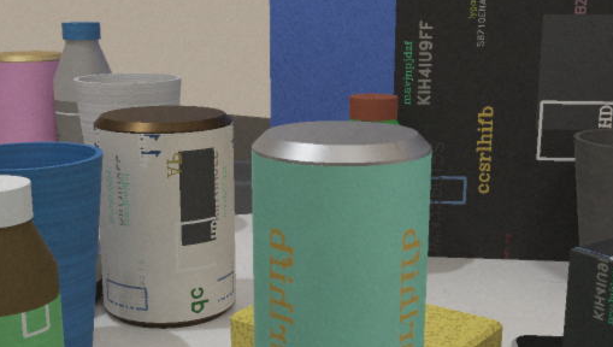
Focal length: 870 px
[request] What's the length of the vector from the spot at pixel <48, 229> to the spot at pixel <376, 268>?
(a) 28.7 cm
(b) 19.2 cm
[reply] (b) 19.2 cm
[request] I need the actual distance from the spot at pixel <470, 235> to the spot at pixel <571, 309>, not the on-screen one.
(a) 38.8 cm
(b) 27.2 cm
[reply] (b) 27.2 cm
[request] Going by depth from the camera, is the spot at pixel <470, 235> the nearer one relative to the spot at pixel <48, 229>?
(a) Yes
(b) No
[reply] (b) No
